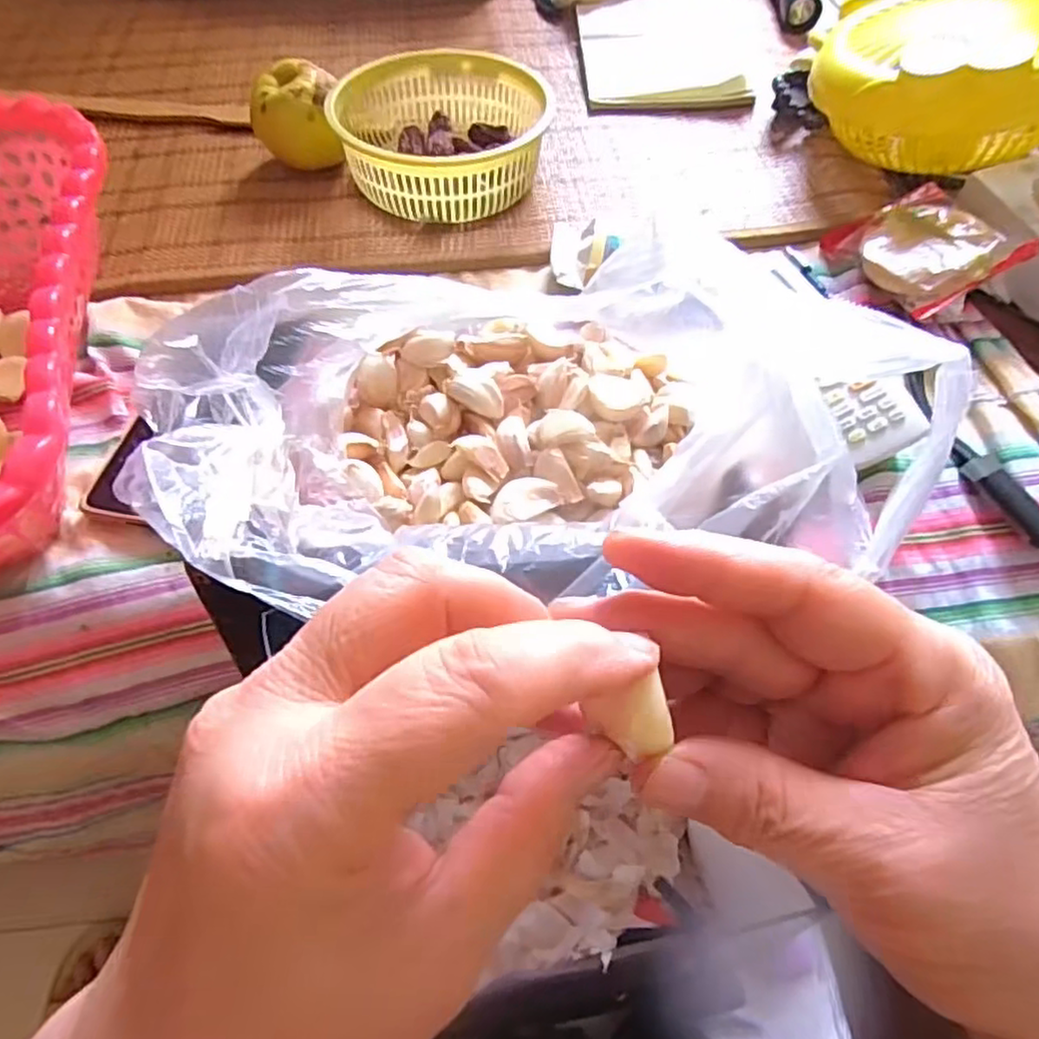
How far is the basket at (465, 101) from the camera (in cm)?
49.6
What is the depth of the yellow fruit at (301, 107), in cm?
49.0
